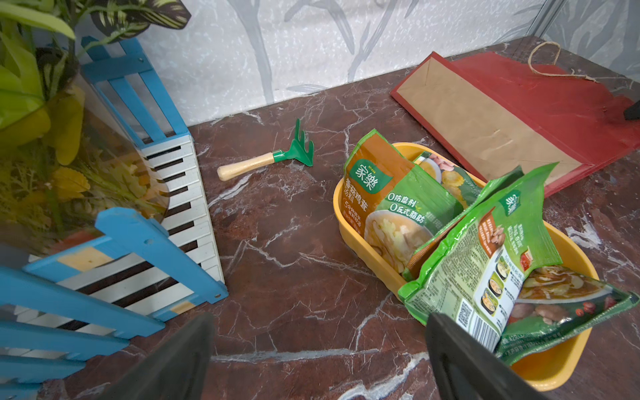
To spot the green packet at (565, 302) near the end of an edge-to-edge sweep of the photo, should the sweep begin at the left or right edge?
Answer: left
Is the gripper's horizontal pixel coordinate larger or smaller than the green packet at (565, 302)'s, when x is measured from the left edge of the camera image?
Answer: smaller
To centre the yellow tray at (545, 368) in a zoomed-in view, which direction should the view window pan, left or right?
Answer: right
